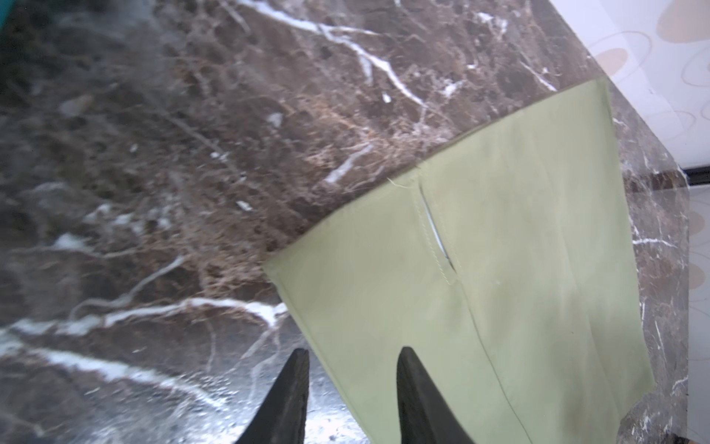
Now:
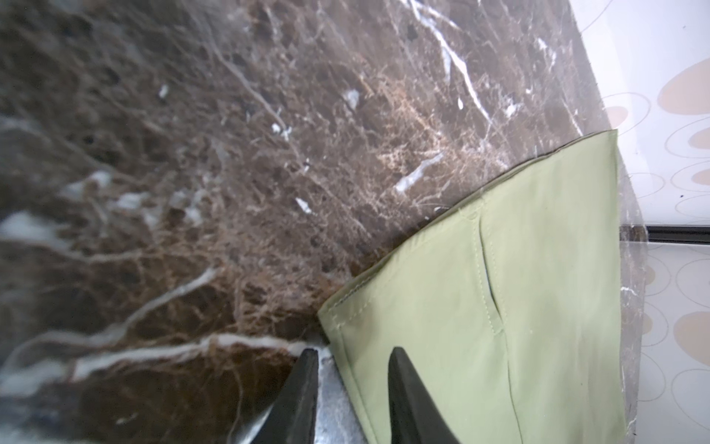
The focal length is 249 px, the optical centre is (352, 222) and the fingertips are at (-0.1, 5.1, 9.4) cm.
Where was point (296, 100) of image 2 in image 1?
[228, 131]
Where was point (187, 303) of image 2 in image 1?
[167, 279]
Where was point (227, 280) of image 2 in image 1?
[193, 262]
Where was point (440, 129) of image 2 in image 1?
[367, 124]
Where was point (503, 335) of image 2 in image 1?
[459, 285]
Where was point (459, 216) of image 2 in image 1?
[393, 185]
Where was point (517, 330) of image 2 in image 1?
[478, 281]
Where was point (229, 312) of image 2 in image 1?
[197, 283]
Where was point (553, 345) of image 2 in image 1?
[528, 295]
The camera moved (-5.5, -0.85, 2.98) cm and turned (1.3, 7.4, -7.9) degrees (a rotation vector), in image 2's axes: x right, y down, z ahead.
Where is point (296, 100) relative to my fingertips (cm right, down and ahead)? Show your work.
In image 1: (228, 131)
Lens distortion: small
Without the rotation = (228, 131) rotated by (-1.3, -7.4, 7.9) degrees = (201, 111)
Shift in x = 201 − 296 = -95 px
Pixels from centre = 201 − 352 = -151 px
Depth = (focal length × move right − pixels from centre × move ahead) / shift = (249 × (-5.5) − (-151) × 2.98) / (-95) = (-1369.5 − (-449.98)) / (-95) = -919.52 / (-95) = 9.7 cm
Right of the camera ≈ -2.2 cm
Down from the camera ≈ -4.4 cm
From the fingertips = (right, down, depth) − fingertips = (-2.2, -4.4, 9.7) − (-0.1, 5.1, 9.4) = (-2.1, -9.5, 0.3) cm
Between the fingers? no
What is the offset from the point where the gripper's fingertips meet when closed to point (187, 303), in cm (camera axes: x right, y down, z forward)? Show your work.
In image 1: (167, 279)
Lens distortion: small
Without the rotation = (167, 279) rotated by (-1.3, -7.4, 7.9) degrees = (103, 260)
Shift in x = 103 − 187 = -84 px
Pixels from centre = 103 − 352 = -249 px
Depth = (focal length × move right − pixels from centre × move ahead) / shift = (249 × (-5.5) − (-249) × 2.98) / (-84) = (-1369.5 − (-742.02)) / (-84) = -627.48 / (-84) = 7.5 cm
Right of the camera = (x − centre x) × depth / focal length = (187 − 352) × 7.5 / 249 = -5.0 cm
Down from the camera = (y − centre y) × depth / focal length = (303 − 222) × 7.5 / 249 = 2.4 cm
From the fingertips = (right, down, depth) − fingertips = (-5.0, 2.4, 7.5) − (-0.1, 5.1, 9.4) = (-4.9, -2.7, -1.9) cm
Between the fingers? no
